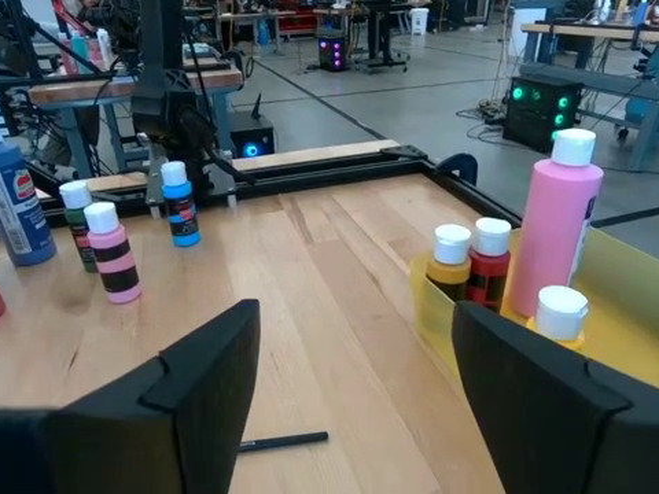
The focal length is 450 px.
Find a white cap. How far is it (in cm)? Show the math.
Pixel: (575, 139)
Edge pixels: (555, 144), (591, 150)
Size in pixels = sqrt((591 - 555)**2 + (150 - 144)**2) = 36 px
Real size ~ 2.6 cm
Depth = focal length * real size / size in pixels = 450 * 2.6 / 36 = 32.5 cm
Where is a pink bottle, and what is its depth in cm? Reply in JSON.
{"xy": [566, 179], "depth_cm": 33.2}
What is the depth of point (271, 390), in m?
0.342
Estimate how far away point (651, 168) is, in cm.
293.1
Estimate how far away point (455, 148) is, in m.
3.395
